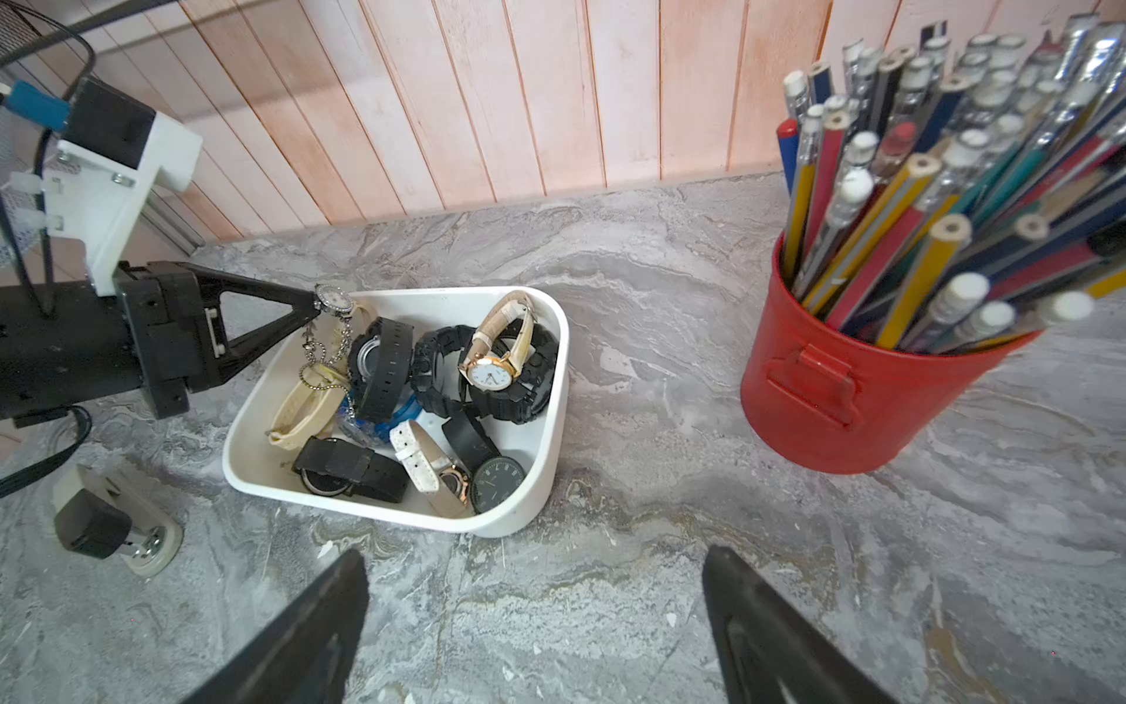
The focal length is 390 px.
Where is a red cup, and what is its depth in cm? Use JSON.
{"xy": [838, 399], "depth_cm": 18.5}
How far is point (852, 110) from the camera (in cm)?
14.3
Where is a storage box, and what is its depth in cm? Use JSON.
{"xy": [255, 465], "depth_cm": 29.1}
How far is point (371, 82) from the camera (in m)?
0.442
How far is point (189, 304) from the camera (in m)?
0.212
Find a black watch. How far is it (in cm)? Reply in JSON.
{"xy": [381, 348], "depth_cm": 27.7}
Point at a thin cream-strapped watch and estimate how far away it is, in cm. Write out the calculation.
Position in the image: (490, 372)
Endpoints: (480, 388), (526, 293)
Apparent size = sqrt((526 - 480)^2 + (388 - 293)^2) = 106 px
Actual size ≈ 7.6 cm
Distance = focal length * actual size / apparent size = 390 * 7.6 / 106 = 28.0 cm
